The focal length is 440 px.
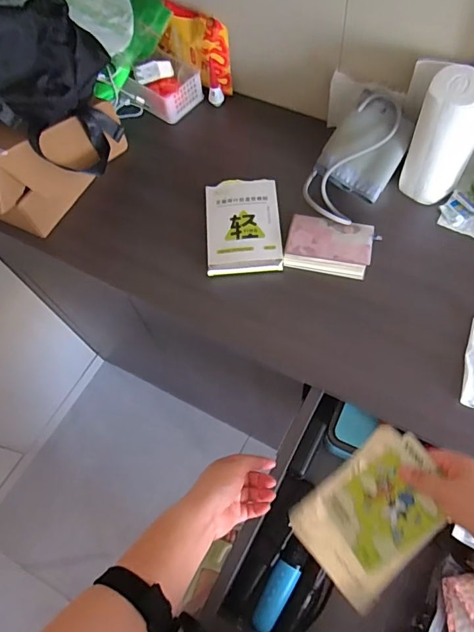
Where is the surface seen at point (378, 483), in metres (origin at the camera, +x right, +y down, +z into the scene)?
(0.158, 0.187, 0.478)

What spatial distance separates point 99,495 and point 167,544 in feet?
3.801

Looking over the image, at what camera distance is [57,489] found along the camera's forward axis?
1.404m

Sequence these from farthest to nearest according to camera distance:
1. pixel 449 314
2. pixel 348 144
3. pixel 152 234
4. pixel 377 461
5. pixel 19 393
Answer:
1. pixel 19 393
2. pixel 152 234
3. pixel 348 144
4. pixel 449 314
5. pixel 377 461

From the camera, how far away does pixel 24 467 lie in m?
1.338

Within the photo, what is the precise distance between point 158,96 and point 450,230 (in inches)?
22.88

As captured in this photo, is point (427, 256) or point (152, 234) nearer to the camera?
point (427, 256)

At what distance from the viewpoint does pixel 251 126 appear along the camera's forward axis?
901 mm

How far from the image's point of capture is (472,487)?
40.0cm

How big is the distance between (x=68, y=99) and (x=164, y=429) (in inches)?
44.29

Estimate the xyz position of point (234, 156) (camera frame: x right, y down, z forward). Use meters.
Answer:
(-0.003, -0.326, 0.909)

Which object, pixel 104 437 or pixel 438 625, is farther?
pixel 104 437

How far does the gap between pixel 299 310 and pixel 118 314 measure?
64.0 cm

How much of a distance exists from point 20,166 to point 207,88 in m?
0.398

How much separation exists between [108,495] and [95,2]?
1338 millimetres

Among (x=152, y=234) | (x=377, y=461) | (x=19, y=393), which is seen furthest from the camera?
(x=19, y=393)

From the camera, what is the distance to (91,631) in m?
0.360

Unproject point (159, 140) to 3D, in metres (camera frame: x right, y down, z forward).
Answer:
(-0.150, -0.345, 0.890)

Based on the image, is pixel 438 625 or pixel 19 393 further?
pixel 19 393

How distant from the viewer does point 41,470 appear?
137.9 cm

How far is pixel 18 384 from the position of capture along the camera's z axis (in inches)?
46.14

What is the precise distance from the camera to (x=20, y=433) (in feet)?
4.119

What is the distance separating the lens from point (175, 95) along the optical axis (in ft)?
2.793
